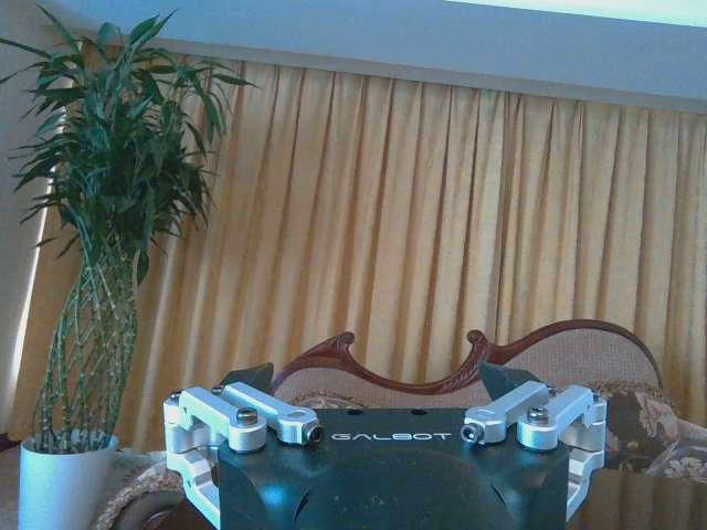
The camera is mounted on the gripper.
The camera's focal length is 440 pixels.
What's the depth to the surface at (223, 110)? Reply in plain English.
Answer: The distance from the camera to the surface at (223, 110) is 8.2ft.
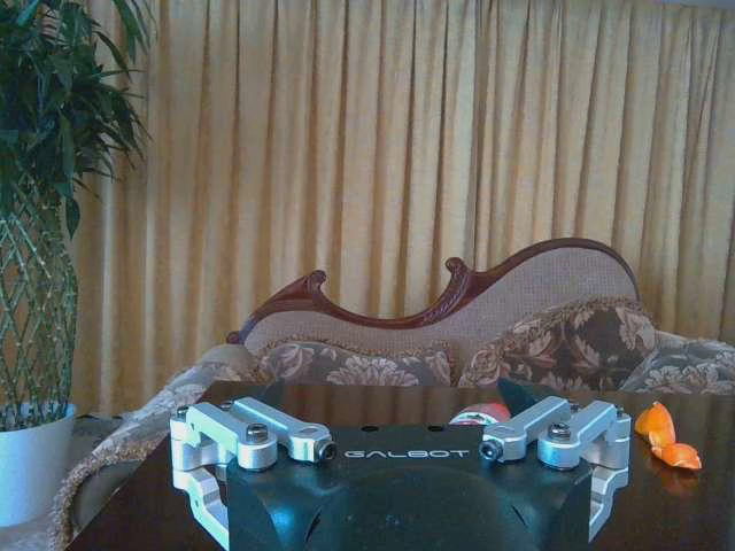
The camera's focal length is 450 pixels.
What's the depth to the surface at (218, 31)? Reply in plain English.
Answer: The distance from the camera to the surface at (218, 31) is 7.2ft.
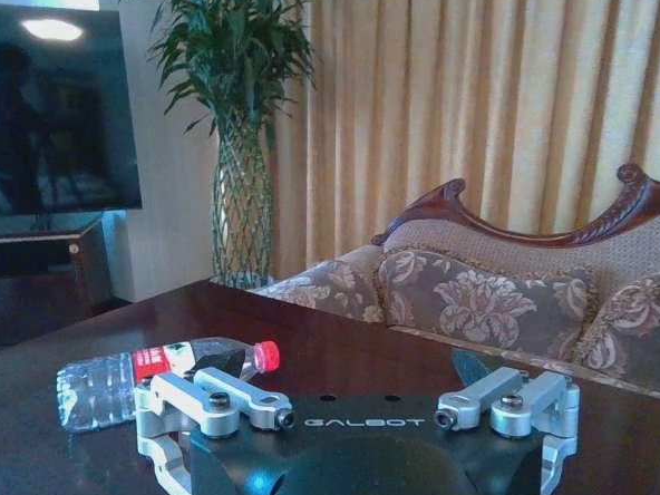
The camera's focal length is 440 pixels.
What's the depth to the surface at (387, 66)? Reply in plain English.
Answer: The distance from the camera to the surface at (387, 66) is 7.5ft.
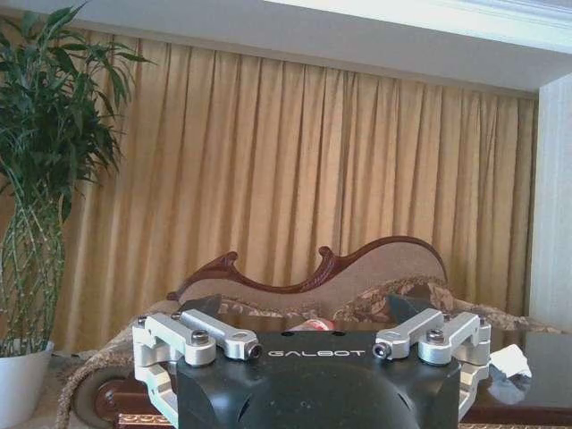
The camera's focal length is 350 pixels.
What's the depth to the surface at (37, 208)? Reply in plain English.
Answer: The distance from the camera to the surface at (37, 208) is 5.8ft.
